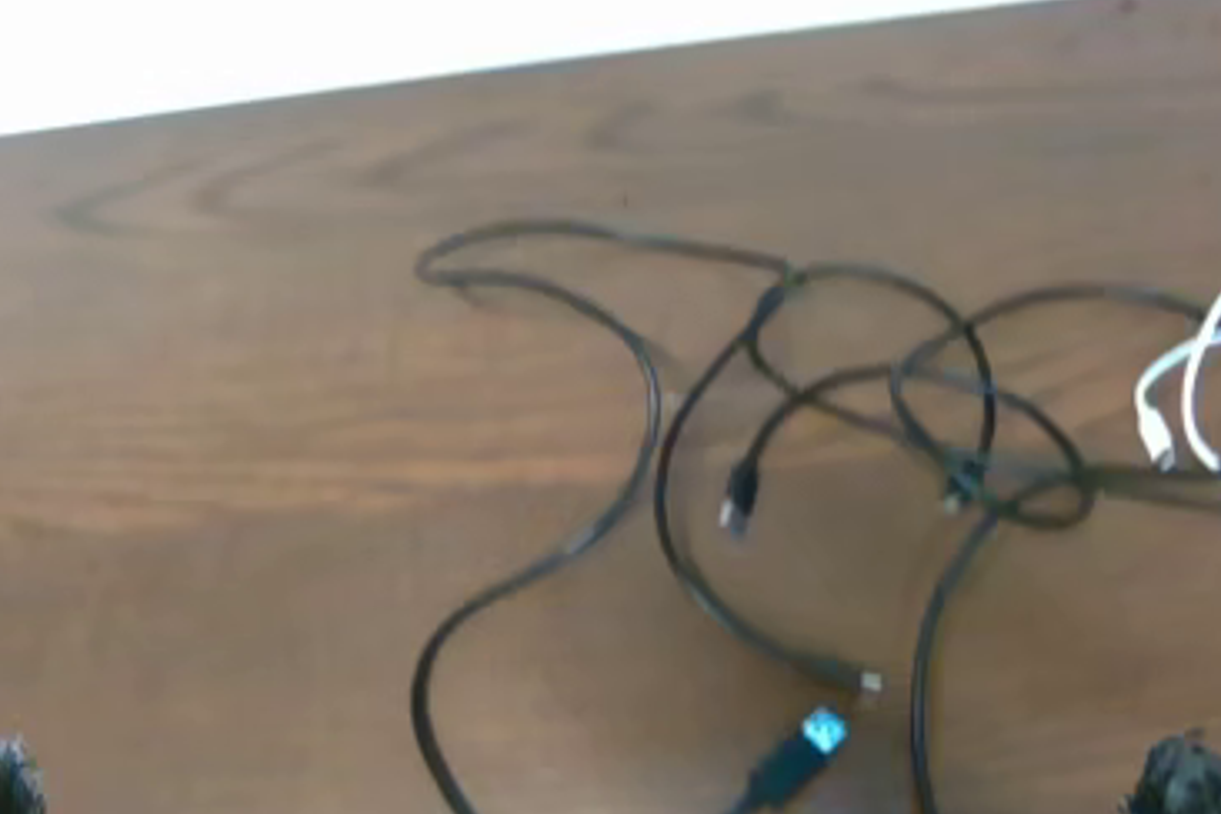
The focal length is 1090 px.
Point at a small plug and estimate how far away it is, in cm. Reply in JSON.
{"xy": [812, 745], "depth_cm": 39.3}
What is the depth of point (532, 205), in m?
0.607
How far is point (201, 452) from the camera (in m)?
0.523
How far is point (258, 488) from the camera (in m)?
0.505
